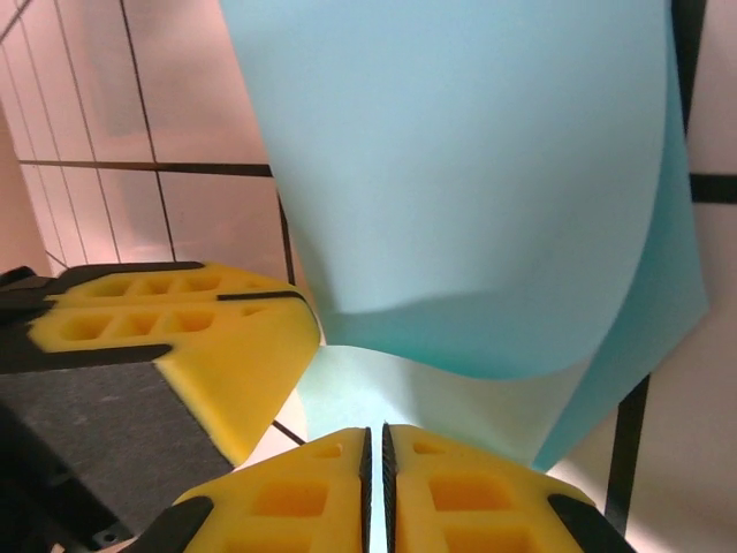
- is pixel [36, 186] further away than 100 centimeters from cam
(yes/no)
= no
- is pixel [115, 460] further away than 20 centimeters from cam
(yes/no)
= no
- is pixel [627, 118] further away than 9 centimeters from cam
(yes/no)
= no
